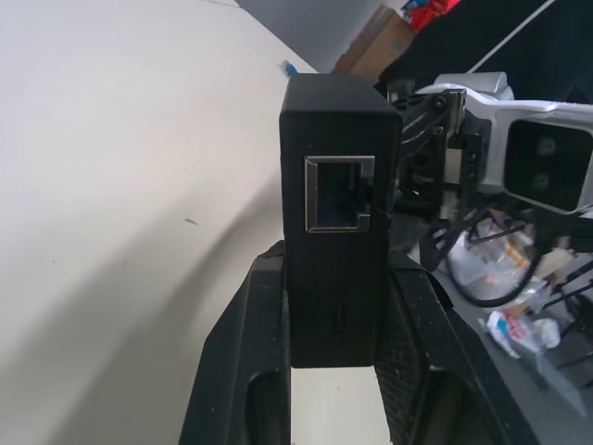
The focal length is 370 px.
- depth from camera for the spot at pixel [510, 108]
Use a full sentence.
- The distance between the lens and the spot at pixel [510, 108] is 17.2 centimeters.
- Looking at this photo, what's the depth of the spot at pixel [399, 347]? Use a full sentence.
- The picture puts the spot at pixel [399, 347] at a depth of 6.8 centimeters.
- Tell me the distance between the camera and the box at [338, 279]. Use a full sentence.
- From the viewpoint of this photo, the box at [338, 279] is 7.6 centimeters away.
